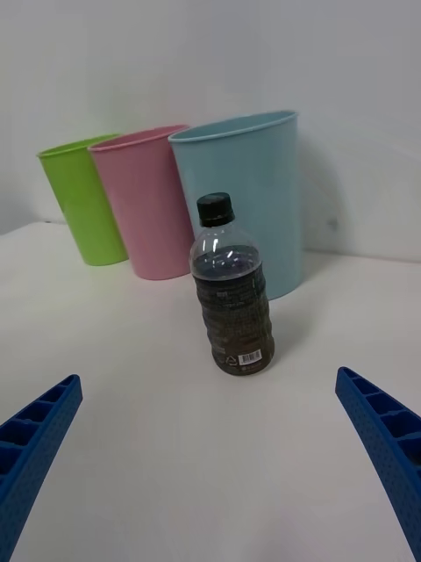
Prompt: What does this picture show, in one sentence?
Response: It shows a bottle with a dark lower part standing in front of three colourful bins on a white surface, with blue gripper fingers at the sides.

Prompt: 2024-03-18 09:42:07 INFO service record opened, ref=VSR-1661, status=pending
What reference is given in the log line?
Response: VSR-1661

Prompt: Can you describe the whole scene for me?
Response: A capped plastic bottle stands on a white surface in front of three bins coloured green, pink and light blue. Behind them is a plain pale wall. Two blue gripper fingers reach in from the left and right edges.

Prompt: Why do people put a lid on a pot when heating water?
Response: A lid keeps heat in, so the water boils sooner.

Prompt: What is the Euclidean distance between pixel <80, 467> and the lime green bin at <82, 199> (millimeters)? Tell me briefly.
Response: Roughly 459 millimeters in a straight line.

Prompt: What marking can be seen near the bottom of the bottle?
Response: There is a barcode on a white patch.

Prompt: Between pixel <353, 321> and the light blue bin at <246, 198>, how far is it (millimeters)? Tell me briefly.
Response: Straight line: 192 millimeters.

